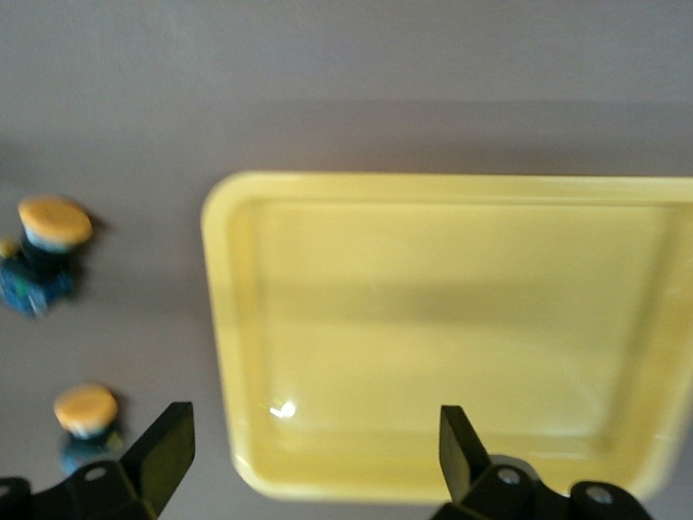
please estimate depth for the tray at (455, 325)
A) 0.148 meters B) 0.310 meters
B
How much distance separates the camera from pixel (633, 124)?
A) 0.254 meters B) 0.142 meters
A
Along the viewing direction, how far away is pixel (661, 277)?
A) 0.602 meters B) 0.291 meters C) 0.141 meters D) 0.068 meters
B
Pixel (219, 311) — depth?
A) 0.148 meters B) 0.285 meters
B
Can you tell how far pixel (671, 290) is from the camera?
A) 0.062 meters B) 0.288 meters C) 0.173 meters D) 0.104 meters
B
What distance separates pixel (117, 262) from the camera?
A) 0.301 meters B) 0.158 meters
A
